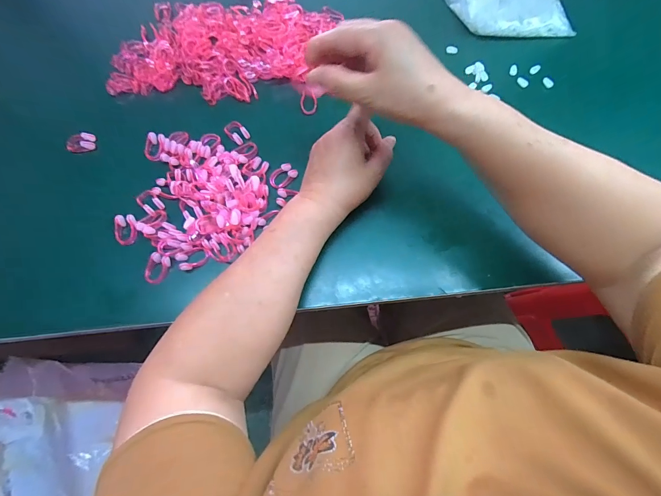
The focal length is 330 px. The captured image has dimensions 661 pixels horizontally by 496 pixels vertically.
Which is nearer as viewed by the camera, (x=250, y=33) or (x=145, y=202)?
(x=145, y=202)

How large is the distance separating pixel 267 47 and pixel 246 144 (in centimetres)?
15.7

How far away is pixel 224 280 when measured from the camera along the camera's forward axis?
12.67 inches

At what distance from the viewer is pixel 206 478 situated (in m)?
0.21

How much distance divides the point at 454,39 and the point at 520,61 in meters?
0.10

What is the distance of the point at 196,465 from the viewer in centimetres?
22.1

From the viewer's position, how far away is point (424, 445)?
0.21m

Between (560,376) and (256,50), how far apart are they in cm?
51.6

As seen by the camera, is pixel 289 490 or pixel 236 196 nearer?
pixel 289 490

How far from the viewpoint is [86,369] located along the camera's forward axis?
76.6 centimetres

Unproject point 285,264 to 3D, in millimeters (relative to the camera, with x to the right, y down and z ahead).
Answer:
(-43, 16, 325)

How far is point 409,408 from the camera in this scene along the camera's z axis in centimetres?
25.6

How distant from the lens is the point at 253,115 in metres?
0.47

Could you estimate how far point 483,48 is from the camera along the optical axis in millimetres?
502

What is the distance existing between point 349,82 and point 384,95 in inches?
1.30

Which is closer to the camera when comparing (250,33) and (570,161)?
(570,161)

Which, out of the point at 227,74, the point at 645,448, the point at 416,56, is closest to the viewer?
the point at 645,448

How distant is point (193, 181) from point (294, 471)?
0.33m

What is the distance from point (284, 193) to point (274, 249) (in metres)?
0.11

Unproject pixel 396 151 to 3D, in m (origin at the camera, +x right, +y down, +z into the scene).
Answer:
(0.080, -0.117, 0.405)

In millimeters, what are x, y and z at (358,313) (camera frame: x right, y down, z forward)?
(47, 111, 568)

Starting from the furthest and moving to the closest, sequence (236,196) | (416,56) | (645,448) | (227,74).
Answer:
(227,74)
(236,196)
(416,56)
(645,448)

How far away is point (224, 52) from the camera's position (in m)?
0.48
